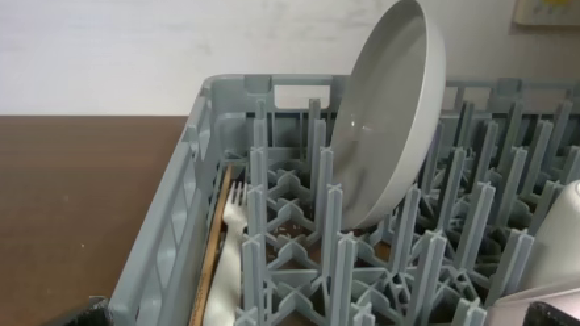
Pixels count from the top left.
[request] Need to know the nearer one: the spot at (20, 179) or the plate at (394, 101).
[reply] plate at (394, 101)
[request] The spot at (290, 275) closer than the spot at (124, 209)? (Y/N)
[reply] Y
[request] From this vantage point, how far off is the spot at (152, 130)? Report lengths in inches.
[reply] 23.0
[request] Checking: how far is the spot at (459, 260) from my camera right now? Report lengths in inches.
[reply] 12.5
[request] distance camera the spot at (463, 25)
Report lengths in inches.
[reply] 22.5
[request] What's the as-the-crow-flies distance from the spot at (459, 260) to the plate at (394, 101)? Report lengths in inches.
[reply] 5.4
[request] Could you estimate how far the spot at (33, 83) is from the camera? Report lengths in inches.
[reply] 23.5
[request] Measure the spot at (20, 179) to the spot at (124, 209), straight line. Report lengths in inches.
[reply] 5.4
